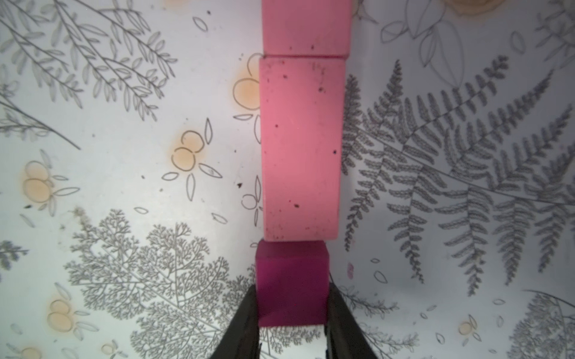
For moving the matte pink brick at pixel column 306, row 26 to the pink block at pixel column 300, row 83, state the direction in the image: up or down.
down

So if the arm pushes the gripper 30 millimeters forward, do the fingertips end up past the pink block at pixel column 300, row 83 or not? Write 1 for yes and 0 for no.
1

